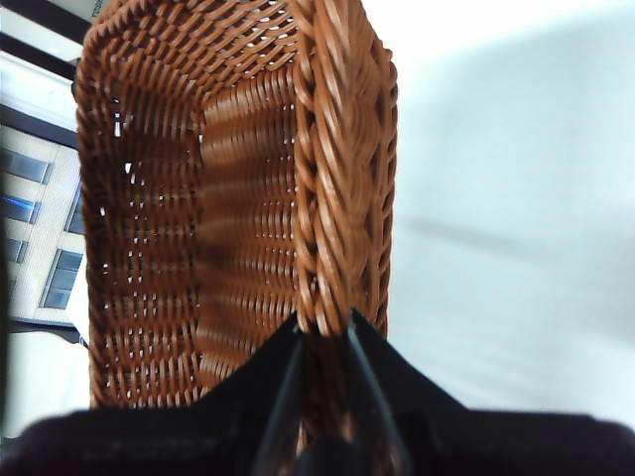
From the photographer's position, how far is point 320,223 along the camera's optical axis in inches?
4.46

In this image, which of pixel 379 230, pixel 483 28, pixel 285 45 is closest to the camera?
pixel 379 230

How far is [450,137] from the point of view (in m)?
0.342

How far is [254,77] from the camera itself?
24.5 centimetres

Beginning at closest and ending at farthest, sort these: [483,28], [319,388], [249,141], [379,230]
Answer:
[319,388]
[379,230]
[249,141]
[483,28]

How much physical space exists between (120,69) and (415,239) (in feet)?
0.745

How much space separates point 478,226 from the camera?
309 mm

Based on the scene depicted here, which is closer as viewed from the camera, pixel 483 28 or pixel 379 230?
pixel 379 230

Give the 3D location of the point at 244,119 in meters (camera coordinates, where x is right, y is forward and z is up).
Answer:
(-0.045, 0.249, 0.065)

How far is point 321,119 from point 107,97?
0.187 meters

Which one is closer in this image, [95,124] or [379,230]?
[379,230]

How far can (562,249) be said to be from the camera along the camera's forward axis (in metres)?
0.267

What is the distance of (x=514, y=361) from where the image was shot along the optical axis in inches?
10.72

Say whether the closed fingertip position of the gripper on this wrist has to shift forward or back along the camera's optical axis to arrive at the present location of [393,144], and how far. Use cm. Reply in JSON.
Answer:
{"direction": "forward", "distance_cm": 3.9}

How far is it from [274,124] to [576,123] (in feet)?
0.614

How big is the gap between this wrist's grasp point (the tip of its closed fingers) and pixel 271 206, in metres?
0.122

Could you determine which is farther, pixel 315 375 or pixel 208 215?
pixel 208 215

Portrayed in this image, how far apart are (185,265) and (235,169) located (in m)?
0.067

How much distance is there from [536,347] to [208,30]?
0.820 ft

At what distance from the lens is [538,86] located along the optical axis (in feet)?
0.989

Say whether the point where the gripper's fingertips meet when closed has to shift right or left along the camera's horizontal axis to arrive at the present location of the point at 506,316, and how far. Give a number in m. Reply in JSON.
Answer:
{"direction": "right", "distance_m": 0.113}

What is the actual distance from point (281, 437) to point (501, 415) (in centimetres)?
4.9

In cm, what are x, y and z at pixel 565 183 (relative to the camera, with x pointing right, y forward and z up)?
(14.6, 27.4, 3.2)

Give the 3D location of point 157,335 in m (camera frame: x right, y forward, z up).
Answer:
(-0.096, 0.256, -0.057)

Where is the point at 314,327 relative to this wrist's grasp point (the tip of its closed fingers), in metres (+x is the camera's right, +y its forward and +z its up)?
(-0.004, -0.009, 0.006)

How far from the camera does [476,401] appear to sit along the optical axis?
28.4cm

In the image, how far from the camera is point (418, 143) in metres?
0.364
